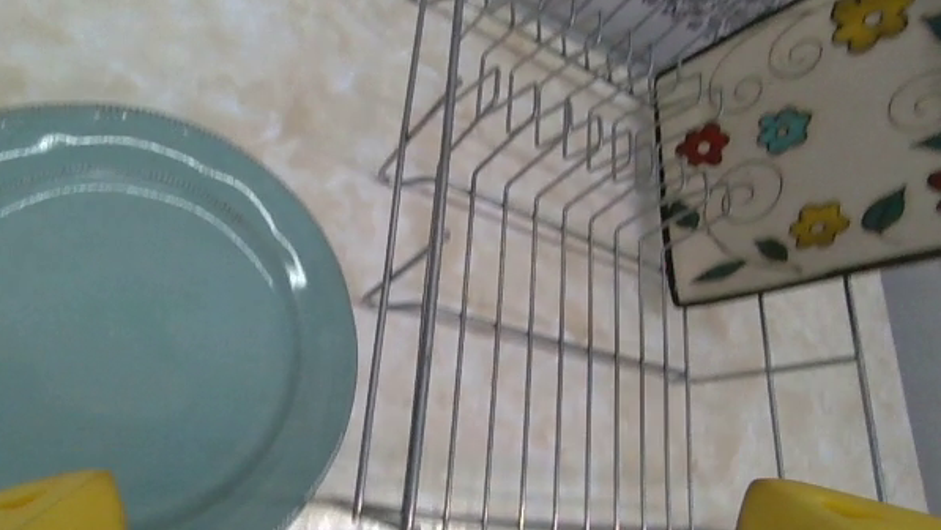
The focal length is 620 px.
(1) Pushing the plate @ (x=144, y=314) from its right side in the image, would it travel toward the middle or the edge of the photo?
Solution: The edge.
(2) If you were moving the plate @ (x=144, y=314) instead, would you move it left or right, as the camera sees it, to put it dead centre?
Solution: Right.
